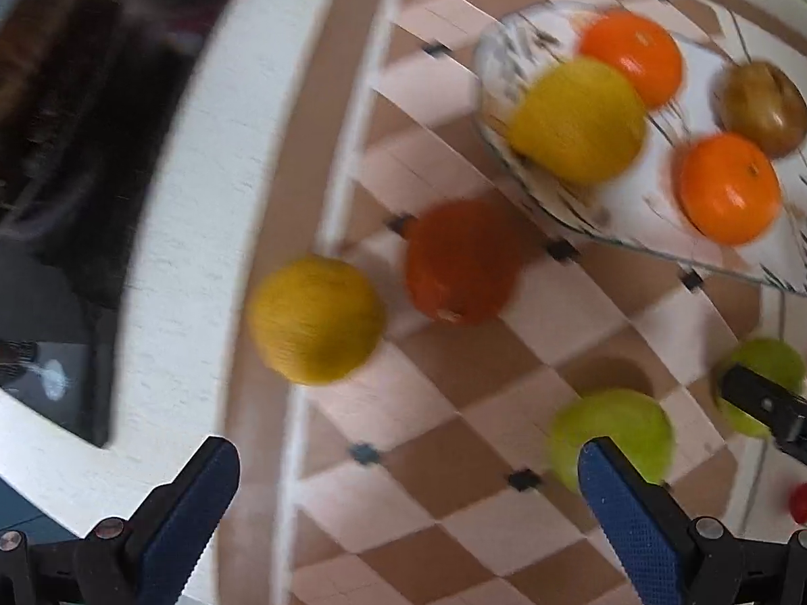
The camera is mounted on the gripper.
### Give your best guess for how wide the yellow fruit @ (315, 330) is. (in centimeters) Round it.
To fit around the yellow fruit @ (315, 330), the fingers should spread 6 cm.

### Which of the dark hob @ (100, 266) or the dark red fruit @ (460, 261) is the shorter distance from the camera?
Looking at the dark hob @ (100, 266) and the dark red fruit @ (460, 261), what sits nearer the lens is the dark red fruit.

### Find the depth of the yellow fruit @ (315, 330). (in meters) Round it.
The yellow fruit @ (315, 330) lies at roughly 0.16 m from the camera.

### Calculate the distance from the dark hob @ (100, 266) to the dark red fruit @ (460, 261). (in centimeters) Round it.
Measured in 3D, the distance from the dark hob @ (100, 266) to the dark red fruit @ (460, 261) is 24 cm.

